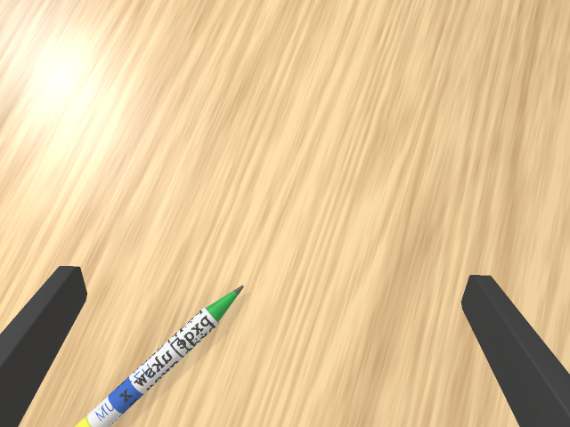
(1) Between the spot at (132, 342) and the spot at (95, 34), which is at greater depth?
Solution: the spot at (95, 34)
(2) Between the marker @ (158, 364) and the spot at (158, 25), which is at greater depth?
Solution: the spot at (158, 25)
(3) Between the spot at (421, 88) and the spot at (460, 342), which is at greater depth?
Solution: the spot at (421, 88)
